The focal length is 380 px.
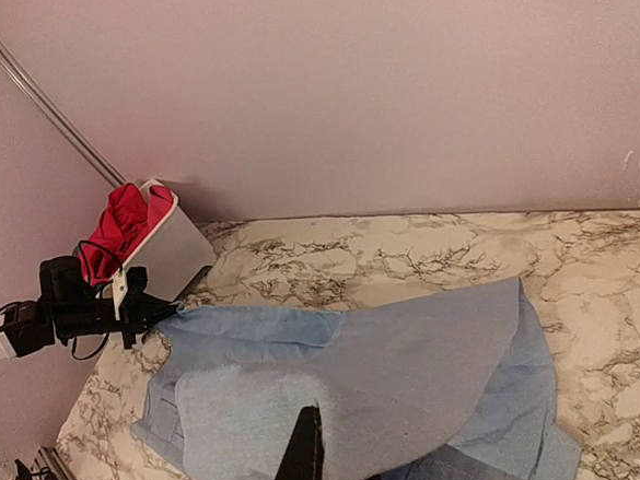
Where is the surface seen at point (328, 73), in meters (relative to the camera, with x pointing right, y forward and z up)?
(0.012, 0.455, 0.214)

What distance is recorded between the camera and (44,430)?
2.326 feet

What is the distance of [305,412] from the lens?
8.6cm

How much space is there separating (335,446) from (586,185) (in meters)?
0.515

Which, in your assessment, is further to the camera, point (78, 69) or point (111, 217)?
point (111, 217)

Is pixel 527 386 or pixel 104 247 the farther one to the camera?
pixel 104 247

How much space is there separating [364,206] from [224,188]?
1.010ft

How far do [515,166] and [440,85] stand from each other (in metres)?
0.154

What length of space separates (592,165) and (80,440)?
107.5 centimetres

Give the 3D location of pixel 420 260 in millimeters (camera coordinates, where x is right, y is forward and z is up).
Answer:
(148, 544, -31)

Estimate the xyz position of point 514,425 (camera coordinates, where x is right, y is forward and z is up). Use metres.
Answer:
(0.204, 0.326, -0.195)

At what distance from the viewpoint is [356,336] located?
0.451 m

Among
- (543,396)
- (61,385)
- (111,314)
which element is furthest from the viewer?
(61,385)

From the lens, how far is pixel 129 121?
27.61 inches

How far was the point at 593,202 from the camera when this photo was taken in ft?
1.434

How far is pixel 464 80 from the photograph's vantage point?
0.389 meters

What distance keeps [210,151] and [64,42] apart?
15.58 inches

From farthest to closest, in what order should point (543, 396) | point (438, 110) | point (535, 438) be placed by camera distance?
1. point (438, 110)
2. point (543, 396)
3. point (535, 438)

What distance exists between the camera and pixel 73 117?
768 millimetres

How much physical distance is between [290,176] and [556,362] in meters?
0.510

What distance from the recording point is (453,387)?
354 millimetres

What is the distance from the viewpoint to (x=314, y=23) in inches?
15.72

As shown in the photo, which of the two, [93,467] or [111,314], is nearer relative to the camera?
[111,314]
